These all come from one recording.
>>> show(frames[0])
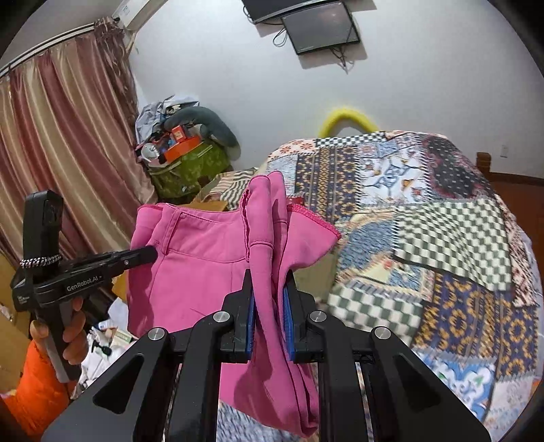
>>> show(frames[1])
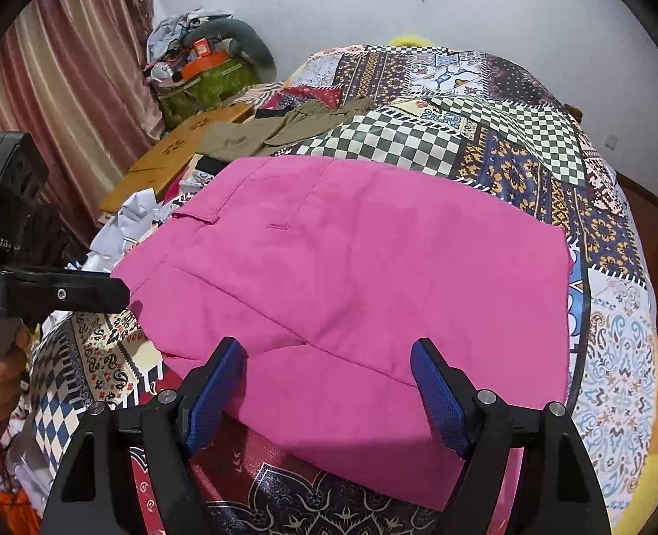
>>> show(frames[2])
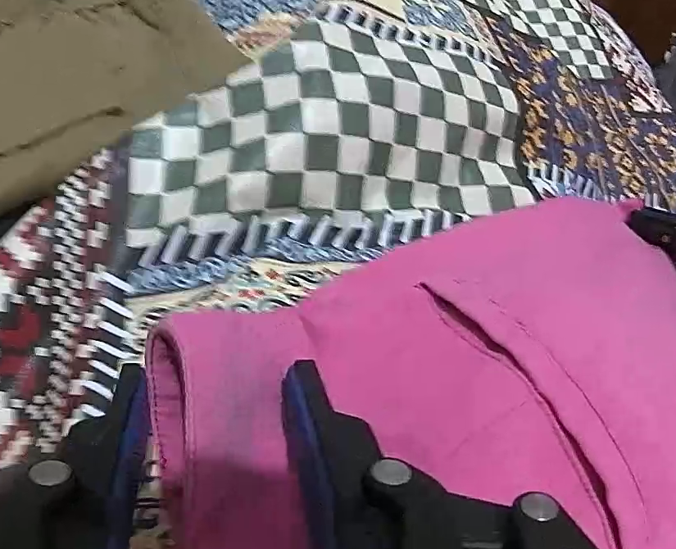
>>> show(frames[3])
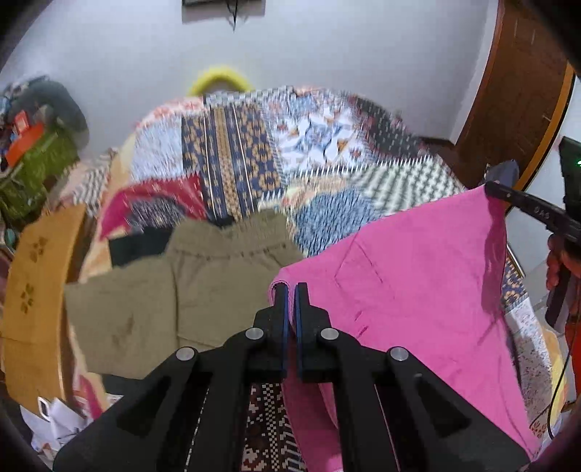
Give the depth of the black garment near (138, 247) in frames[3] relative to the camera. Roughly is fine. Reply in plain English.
Roughly 0.3 metres from the viewpoint.
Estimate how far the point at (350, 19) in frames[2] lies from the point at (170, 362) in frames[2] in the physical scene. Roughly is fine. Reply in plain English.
Roughly 0.2 metres.
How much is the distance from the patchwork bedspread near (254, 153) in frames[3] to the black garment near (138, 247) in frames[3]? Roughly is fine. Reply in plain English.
The distance is about 0.3 metres.
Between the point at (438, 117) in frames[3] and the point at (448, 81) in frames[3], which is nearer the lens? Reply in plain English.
The point at (448, 81) in frames[3], I think.
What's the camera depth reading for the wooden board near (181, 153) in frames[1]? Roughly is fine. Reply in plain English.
Depth: 0.6 metres.
